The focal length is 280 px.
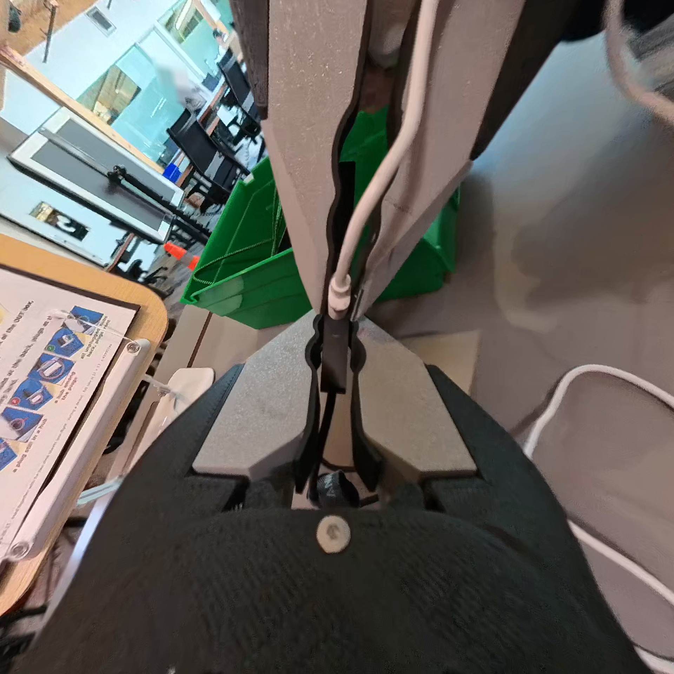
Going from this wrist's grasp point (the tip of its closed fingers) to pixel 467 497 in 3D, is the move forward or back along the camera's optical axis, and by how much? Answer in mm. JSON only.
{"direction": "back", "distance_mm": 93}

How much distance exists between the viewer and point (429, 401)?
3.19 inches

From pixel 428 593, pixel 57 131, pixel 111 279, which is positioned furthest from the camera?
pixel 57 131

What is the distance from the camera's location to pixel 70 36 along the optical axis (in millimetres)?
4650

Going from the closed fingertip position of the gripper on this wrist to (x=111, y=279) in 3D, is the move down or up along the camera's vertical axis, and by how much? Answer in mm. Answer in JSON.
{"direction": "up", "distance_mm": 54}

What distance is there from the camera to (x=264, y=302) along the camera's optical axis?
30.5 centimetres

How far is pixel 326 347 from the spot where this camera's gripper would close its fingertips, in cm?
4.3

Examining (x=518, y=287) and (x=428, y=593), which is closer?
(x=428, y=593)

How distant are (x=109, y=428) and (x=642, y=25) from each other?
0.512 m

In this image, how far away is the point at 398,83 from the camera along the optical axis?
0.079 meters

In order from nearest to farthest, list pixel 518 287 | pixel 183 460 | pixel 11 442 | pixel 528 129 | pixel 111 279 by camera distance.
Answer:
pixel 183 460 → pixel 518 287 → pixel 528 129 → pixel 11 442 → pixel 111 279

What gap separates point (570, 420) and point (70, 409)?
416mm

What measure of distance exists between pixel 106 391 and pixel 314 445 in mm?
313

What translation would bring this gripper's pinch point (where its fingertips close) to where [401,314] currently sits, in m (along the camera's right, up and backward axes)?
(0.057, 0.005, -0.094)

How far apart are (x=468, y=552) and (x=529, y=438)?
0.123 metres

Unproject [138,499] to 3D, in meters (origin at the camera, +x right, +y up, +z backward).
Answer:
(-0.041, -0.033, -0.058)

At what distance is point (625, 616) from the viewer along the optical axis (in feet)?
0.362

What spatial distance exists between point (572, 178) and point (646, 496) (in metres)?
0.202

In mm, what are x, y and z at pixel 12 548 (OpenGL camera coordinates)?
(-277, -180, -241)

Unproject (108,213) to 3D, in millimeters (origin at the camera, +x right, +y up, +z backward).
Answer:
(-569, 307, -703)

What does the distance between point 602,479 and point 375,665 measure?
0.494ft

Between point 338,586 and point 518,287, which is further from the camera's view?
point 518,287

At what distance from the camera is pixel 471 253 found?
0.229 meters

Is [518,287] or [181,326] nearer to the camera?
[518,287]

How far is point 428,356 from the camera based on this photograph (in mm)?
213

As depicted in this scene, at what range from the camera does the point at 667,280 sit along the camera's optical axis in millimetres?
145

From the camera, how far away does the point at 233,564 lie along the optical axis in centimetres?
4.6
